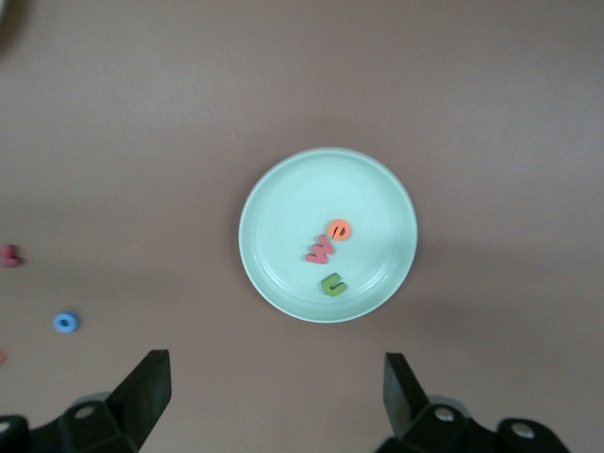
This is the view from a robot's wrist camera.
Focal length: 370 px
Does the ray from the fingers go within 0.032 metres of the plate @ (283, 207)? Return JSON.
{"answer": false}

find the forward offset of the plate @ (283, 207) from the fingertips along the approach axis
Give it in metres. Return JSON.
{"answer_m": 0.264}

